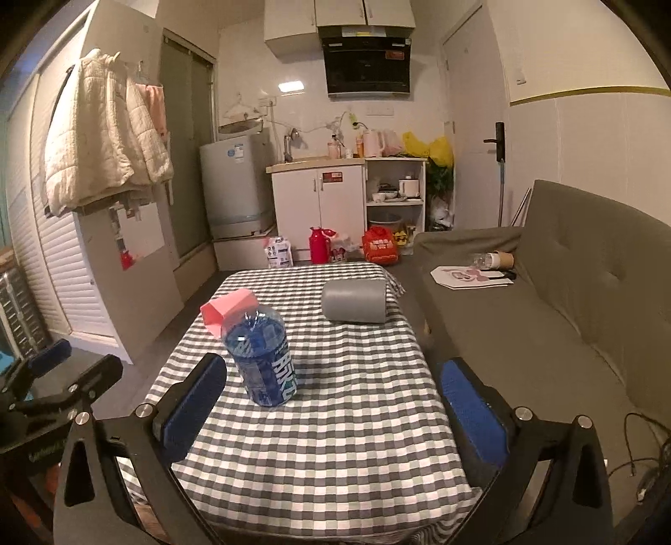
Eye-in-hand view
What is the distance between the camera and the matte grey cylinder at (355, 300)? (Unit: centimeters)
39.7 cm from the camera.
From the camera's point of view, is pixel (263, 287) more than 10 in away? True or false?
True.
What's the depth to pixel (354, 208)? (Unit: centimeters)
It's about 191.7 cm away.
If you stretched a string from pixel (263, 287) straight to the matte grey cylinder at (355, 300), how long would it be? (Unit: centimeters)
Just about 26.1 cm.
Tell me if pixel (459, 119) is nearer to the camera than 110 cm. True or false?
False.
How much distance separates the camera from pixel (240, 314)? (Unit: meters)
The camera is 0.276 m from pixel (240, 314).
